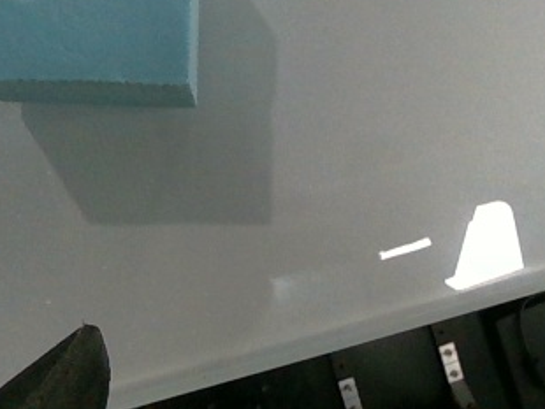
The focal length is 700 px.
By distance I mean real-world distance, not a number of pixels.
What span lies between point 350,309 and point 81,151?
10.5 centimetres

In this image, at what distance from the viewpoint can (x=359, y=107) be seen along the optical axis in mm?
241

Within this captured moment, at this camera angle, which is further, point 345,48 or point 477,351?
point 477,351

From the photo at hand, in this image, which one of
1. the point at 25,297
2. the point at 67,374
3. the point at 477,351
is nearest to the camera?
the point at 67,374

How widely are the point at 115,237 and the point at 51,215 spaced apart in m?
0.021

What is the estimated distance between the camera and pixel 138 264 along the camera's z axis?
0.236 metres

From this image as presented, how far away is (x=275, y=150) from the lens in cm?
23.9

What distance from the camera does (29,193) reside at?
0.232 metres

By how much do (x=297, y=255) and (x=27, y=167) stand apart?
0.093 meters

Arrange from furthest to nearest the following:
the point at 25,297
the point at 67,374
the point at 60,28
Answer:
1. the point at 25,297
2. the point at 60,28
3. the point at 67,374

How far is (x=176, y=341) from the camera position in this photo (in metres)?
0.238

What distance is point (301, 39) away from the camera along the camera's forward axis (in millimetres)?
238

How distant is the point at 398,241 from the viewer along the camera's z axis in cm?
24.4

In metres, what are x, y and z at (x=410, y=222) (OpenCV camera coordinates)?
(0.049, 0.006, 0.245)

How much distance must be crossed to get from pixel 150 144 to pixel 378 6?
9.1 cm

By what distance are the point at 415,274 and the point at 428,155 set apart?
1.67 inches

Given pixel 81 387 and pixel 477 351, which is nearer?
pixel 81 387

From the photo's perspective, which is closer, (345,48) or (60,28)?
(60,28)

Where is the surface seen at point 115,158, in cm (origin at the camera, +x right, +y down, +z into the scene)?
(-5.1, -1.5, 23.4)

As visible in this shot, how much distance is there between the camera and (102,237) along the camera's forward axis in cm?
23.5

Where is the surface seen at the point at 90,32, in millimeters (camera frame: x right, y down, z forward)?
(-42, -40, 165)

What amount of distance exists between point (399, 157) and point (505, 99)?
0.045 meters

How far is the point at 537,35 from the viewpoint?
0.248 meters
